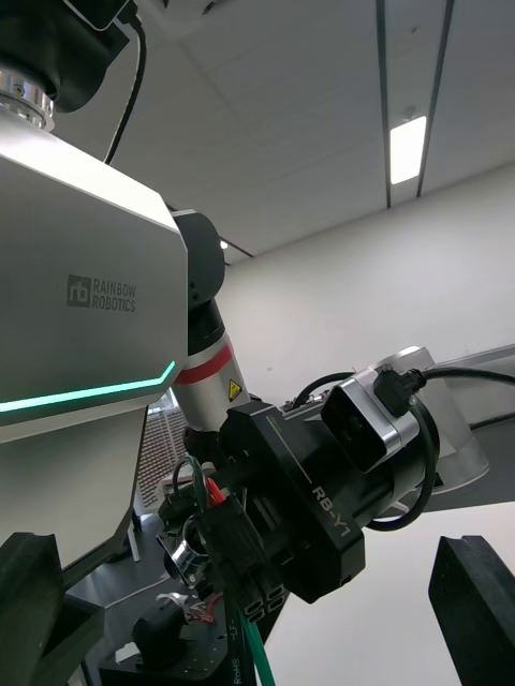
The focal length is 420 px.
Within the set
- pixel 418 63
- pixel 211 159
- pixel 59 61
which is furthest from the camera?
pixel 211 159

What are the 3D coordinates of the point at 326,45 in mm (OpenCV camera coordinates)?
(428, -1707, 2379)

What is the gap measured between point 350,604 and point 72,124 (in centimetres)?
288.3

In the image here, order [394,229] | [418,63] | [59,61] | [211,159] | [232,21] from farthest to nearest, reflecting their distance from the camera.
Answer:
[394,229], [211,159], [418,63], [232,21], [59,61]

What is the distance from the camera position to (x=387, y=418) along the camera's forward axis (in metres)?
0.22

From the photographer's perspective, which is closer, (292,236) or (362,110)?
(362,110)

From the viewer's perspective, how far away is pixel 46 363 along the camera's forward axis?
0.686ft

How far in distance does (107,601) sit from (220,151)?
336.7cm

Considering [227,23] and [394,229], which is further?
[394,229]

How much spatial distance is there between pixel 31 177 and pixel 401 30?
2.92 metres

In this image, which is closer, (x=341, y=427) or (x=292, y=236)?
(x=341, y=427)

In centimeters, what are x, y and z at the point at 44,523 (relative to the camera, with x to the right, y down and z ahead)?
(-11.3, 9.8, 22.8)

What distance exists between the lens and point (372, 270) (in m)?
4.80

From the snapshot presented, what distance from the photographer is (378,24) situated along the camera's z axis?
90.29 inches

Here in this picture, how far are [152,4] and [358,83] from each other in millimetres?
1415

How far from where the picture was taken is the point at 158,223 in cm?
28.8

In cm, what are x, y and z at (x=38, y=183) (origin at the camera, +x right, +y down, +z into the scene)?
(-10.1, -7.6, 19.8)

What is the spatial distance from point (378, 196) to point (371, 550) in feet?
13.80

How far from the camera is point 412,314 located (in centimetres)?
456.6

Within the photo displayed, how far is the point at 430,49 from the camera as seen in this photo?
2.55 m

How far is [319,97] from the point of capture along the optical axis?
9.167 feet

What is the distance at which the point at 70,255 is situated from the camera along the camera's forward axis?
218mm

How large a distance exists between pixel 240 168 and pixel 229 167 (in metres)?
0.11
